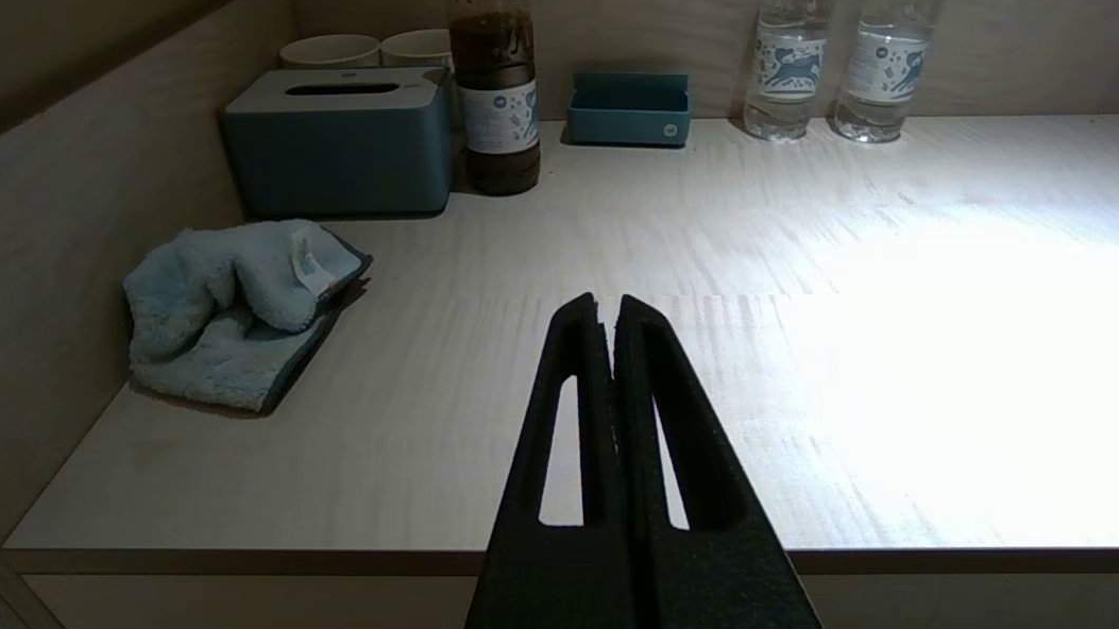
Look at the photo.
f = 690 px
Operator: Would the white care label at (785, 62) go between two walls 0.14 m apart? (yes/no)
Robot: Yes
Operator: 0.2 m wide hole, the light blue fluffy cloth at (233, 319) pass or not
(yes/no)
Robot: Yes
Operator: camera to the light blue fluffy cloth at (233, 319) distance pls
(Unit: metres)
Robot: About 0.415 m
